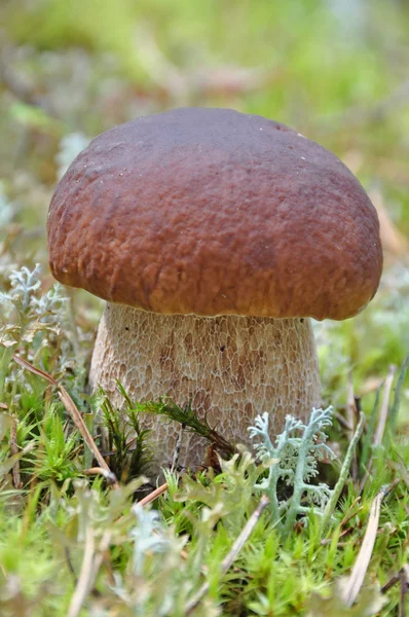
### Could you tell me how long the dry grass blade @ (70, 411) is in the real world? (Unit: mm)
43 mm

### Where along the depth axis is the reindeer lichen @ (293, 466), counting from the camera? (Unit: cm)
21.6 cm

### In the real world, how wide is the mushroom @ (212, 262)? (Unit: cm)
8.1 cm

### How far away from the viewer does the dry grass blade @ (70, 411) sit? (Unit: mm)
222 mm

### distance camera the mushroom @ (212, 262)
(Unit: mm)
198 mm

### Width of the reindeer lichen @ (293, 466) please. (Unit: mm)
18 mm

